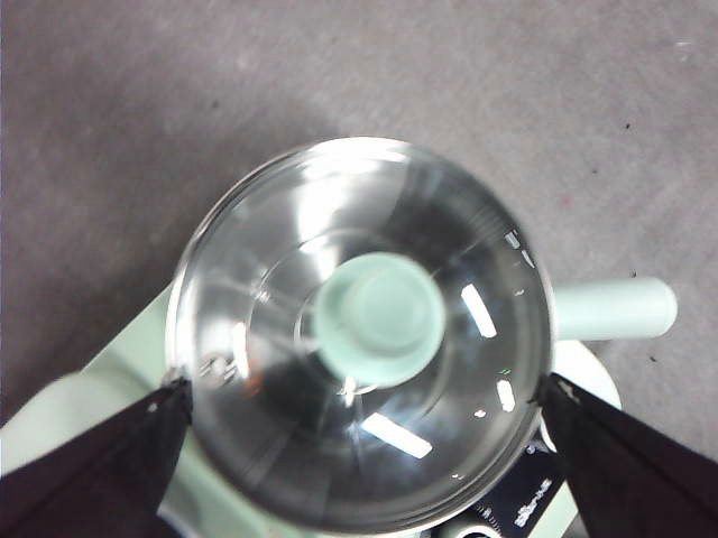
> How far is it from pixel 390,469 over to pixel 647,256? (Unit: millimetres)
293 millimetres
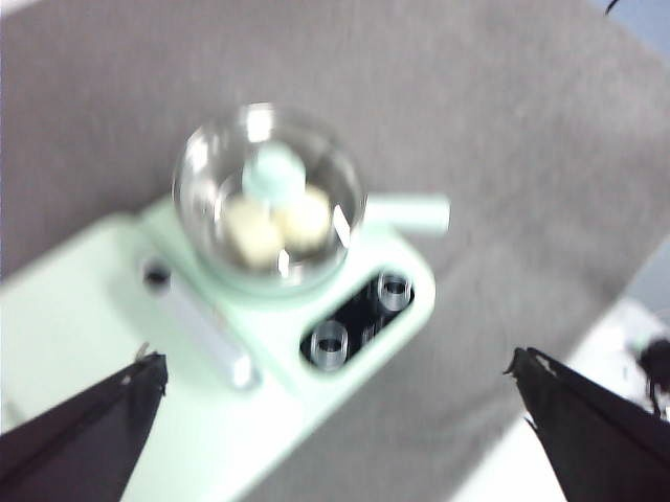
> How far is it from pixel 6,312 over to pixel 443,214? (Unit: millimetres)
374 millimetres
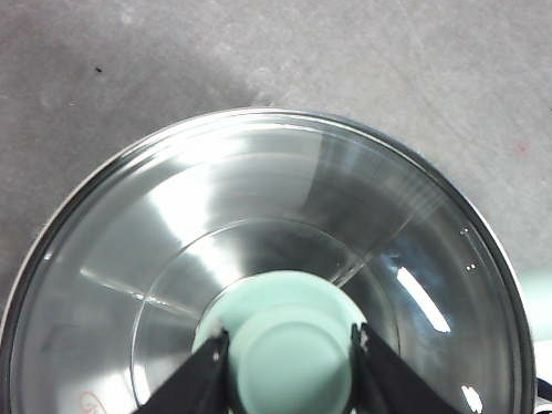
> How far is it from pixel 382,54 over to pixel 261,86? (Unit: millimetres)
82 millimetres
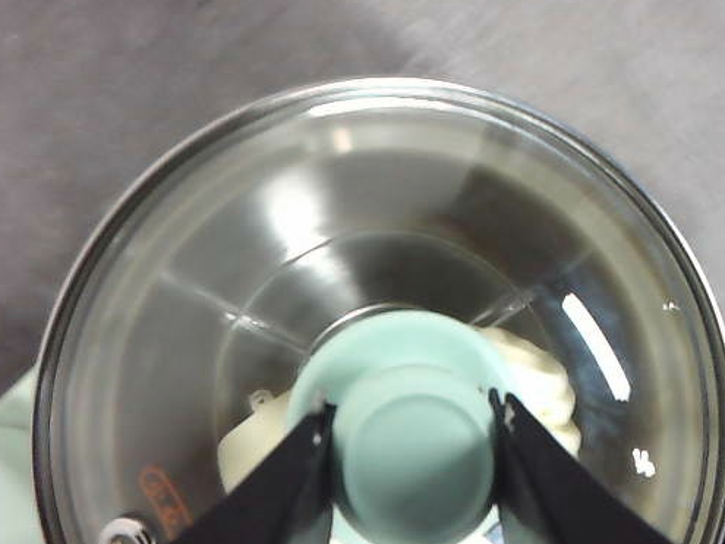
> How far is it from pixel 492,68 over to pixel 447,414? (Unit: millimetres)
241 millimetres
